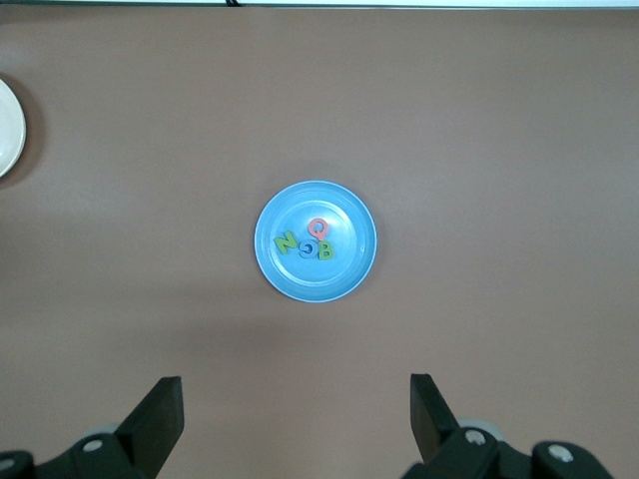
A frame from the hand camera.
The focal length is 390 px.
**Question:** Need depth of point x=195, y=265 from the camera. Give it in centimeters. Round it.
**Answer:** 65 centimeters

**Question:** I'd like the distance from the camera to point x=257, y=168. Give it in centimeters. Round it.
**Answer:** 64 centimeters

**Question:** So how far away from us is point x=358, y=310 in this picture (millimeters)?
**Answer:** 652 millimeters

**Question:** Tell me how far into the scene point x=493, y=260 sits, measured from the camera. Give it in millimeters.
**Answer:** 651 millimeters

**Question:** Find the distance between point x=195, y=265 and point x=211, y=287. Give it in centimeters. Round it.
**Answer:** 5 centimeters

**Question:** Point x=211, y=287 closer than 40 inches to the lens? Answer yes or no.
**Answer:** Yes

